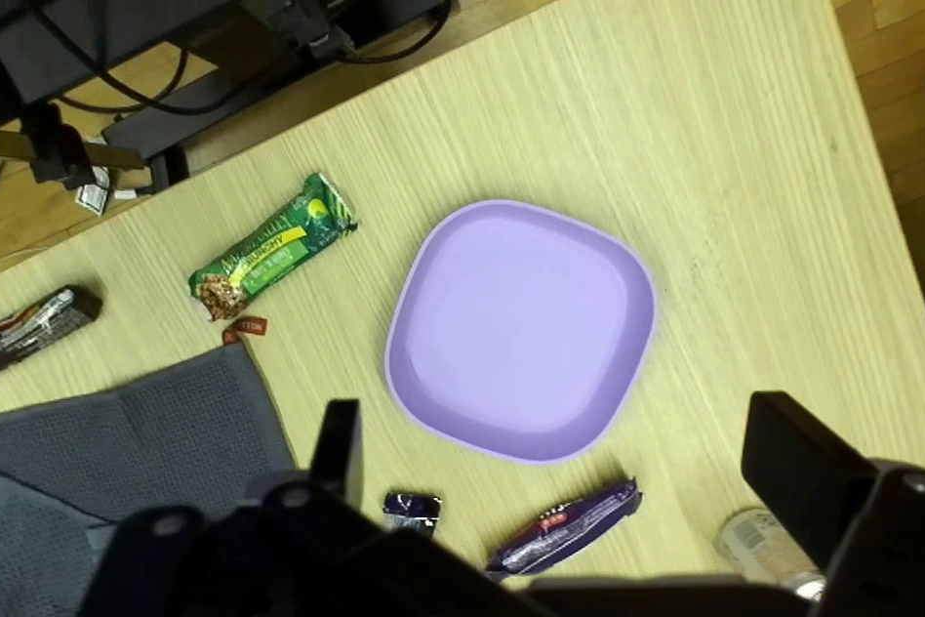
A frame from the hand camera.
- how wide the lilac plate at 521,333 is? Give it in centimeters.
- 18.7cm
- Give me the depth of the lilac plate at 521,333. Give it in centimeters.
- 54.7cm
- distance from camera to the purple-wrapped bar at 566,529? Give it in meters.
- 0.558m
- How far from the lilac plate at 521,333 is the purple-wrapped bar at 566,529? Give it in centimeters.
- 15.8cm
